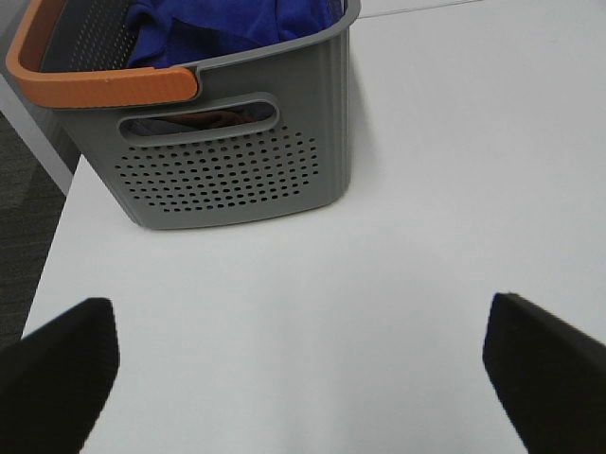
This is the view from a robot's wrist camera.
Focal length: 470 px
The distance between the lens and pixel (460, 183) is 46.3cm.
Of pixel (142, 154) and pixel (417, 110), nearest the camera position is pixel (142, 154).
Along the camera's viewing axis, pixel (89, 144) is 36.5cm out.
Looking through the camera, pixel (121, 288) is about 43.1cm away.
In this image, the depth of pixel (529, 221) is roughly 42.5cm.
Pixel (522, 290) is at a depth of 38.3cm.
